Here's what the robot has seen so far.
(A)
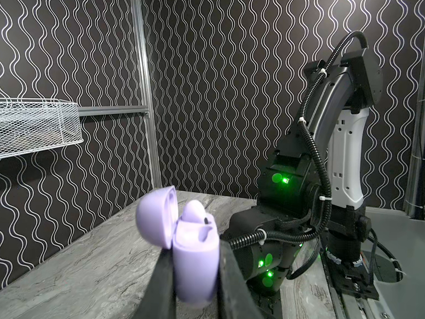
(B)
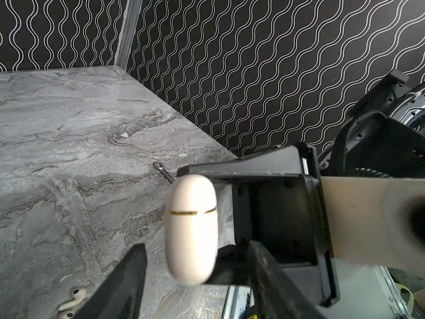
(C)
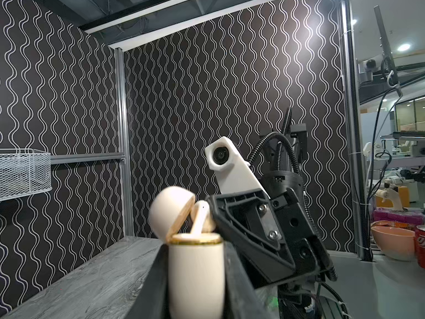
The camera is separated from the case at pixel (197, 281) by 7 centimetres.
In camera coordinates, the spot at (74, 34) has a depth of 74 centimetres.
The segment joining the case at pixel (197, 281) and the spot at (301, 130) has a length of 38 centimetres.
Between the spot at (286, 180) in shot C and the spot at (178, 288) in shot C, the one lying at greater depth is the spot at (286, 180) in shot C.
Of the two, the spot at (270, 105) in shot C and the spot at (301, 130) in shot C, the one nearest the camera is the spot at (301, 130) in shot C.
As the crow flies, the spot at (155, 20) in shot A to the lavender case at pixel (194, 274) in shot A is 103 centimetres.
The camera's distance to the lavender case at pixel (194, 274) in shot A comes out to 7 centimetres.
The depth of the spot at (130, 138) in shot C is 100 centimetres.
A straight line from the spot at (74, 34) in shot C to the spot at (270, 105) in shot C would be 90 centimetres long.
